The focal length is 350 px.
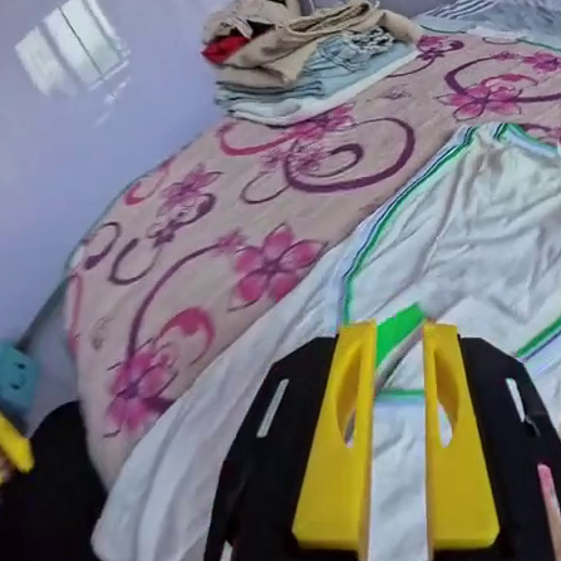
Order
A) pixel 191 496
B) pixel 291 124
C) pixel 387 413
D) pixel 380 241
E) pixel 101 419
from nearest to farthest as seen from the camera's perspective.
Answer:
pixel 387 413, pixel 191 496, pixel 380 241, pixel 101 419, pixel 291 124

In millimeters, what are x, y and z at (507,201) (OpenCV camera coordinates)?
(222, -88, 303)

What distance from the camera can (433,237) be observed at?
0.323 m

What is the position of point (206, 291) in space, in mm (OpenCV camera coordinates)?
(-93, 13, 450)

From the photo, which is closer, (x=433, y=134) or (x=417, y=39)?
(x=433, y=134)

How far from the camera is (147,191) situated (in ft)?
2.495

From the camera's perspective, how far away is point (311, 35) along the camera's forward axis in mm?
535

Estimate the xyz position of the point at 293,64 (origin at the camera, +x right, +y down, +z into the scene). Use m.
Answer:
(-0.001, -0.373, 0.568)

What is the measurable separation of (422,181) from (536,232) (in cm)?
15.3

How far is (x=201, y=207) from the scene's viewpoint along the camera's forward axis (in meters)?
0.602

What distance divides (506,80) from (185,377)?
65.4cm

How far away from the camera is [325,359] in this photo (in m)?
0.097

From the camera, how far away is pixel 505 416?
0.065 m

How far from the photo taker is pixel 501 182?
0.318 metres

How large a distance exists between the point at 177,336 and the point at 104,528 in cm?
23.7

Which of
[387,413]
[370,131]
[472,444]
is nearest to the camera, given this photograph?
[472,444]

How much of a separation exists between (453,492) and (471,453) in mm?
10

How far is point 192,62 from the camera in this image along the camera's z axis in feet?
7.347

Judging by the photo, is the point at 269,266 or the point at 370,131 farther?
the point at 370,131

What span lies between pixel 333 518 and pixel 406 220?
34.2 cm

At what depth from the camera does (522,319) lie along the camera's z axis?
22.7cm

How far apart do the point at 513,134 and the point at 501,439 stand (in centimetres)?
43.8

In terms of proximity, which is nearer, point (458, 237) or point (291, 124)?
point (458, 237)
